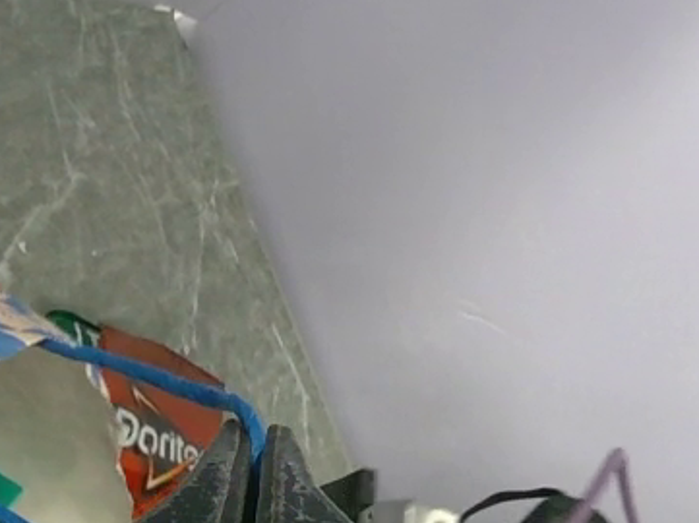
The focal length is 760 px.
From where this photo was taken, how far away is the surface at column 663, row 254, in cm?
around 77.5 cm
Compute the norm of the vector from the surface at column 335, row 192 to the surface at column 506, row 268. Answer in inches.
around 8.7 in
